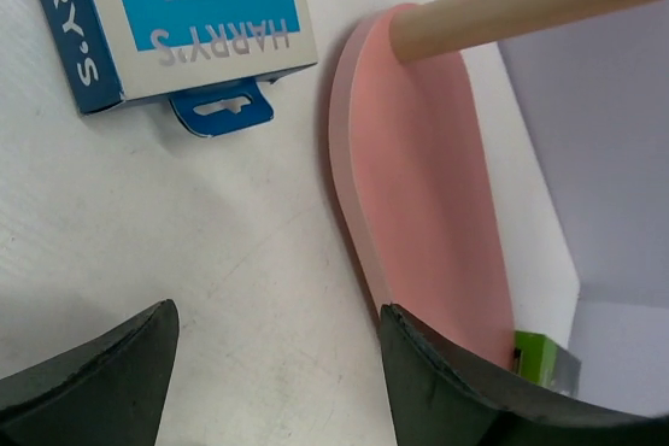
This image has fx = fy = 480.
### the blue-and-white pack less than 9.2in from the end effector fingertips
(yes/no)
yes

